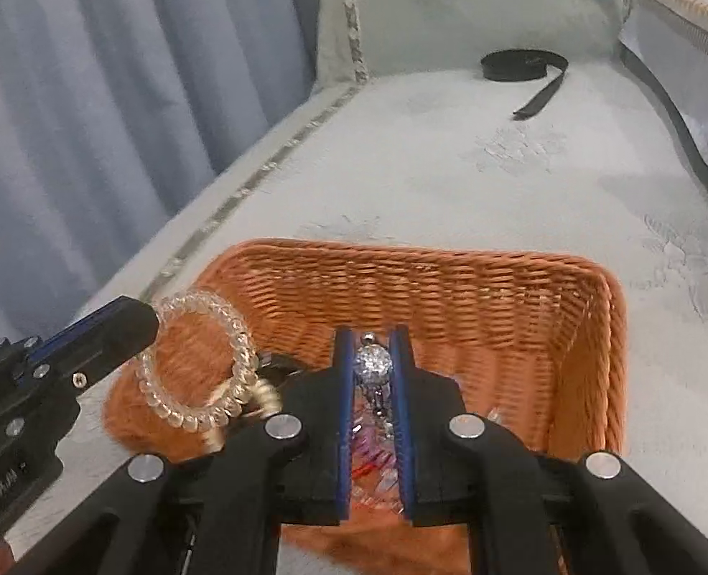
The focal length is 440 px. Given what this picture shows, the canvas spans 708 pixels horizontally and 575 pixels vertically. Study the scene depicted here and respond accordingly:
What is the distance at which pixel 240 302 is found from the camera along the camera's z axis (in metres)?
0.346

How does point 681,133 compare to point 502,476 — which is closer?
point 502,476

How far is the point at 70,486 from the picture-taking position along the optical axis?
27.6cm

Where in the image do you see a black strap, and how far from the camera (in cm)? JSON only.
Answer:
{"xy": [525, 70], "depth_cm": 74.5}

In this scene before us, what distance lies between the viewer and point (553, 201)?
406 mm

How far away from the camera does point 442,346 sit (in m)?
0.290

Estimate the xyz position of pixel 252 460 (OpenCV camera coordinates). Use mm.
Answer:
(-18, 31, 72)

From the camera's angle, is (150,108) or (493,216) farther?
(150,108)

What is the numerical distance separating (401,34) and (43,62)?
2.518 ft

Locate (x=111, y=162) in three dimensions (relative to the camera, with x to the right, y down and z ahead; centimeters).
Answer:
(-38.0, -18.3, 59.5)

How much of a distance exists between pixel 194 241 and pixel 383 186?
24.3 centimetres

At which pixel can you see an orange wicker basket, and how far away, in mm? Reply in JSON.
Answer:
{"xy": [518, 300], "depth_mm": 261}

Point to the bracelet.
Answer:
[191,365]

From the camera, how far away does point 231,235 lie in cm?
50.9

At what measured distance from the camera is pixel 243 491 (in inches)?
2.58

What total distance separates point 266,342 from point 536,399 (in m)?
0.197

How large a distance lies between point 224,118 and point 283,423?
32.59 inches

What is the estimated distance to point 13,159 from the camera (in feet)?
1.404

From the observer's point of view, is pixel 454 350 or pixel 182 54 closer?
pixel 454 350

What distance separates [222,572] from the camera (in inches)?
1.99
